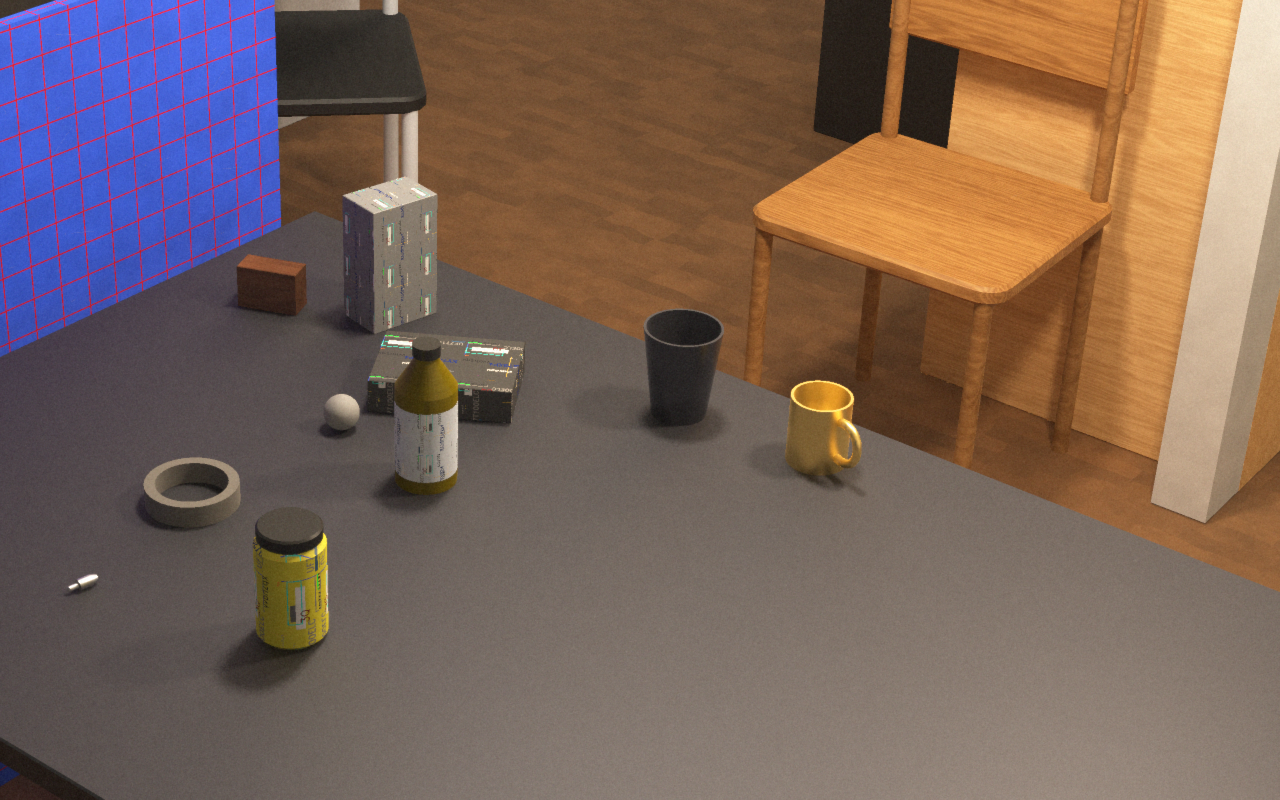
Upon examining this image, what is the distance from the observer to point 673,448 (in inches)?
102.88

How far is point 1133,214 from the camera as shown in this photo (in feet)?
12.395

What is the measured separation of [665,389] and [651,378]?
22mm

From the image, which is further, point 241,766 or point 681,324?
point 681,324

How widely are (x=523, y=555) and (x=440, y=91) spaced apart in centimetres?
287.9

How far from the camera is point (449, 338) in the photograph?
2723 mm

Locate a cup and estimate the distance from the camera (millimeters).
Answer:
(681, 363), 2605 millimeters

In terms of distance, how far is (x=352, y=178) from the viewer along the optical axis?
4.745m

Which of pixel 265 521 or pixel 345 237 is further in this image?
pixel 345 237

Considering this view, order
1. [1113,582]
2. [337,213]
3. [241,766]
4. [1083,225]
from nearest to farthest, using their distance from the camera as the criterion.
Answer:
[241,766]
[1113,582]
[1083,225]
[337,213]

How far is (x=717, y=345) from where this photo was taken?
2615 mm

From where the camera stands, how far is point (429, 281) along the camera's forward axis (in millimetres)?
2832

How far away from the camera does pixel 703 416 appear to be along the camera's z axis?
2.669 meters

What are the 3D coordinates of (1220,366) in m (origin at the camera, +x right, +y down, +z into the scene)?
(0.893, -0.052, 3.641)

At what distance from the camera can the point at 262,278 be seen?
282.4 cm

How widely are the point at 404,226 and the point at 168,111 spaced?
370mm

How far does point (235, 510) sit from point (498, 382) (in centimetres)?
34.5

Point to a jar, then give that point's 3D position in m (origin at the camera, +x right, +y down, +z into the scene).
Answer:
(290, 578), at (-0.326, 0.167, 2.209)

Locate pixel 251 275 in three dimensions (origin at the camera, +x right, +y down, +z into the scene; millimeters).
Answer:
(-464, -149, 2826)
